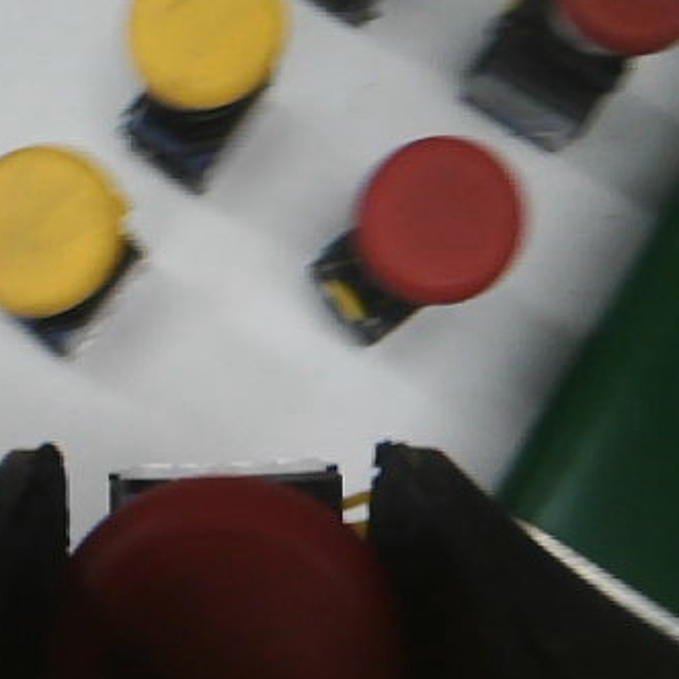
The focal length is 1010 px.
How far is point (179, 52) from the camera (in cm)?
23.3
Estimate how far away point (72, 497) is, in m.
0.286
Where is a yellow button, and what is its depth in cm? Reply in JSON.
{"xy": [208, 23], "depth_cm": 23.4}
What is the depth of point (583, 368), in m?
0.231
